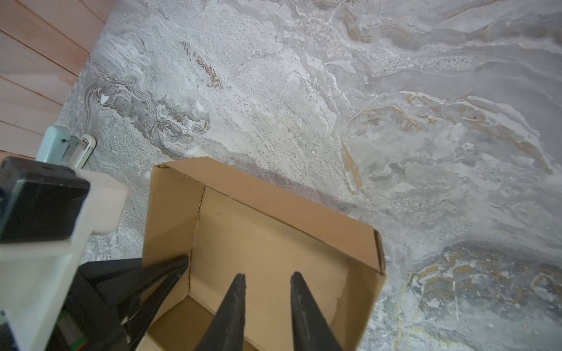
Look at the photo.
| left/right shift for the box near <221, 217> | left by 0.05m |
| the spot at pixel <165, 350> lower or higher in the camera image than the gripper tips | lower |
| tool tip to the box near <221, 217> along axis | 0.09m |
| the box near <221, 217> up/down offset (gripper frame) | down by 0.03m |
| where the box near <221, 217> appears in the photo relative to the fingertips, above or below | above |
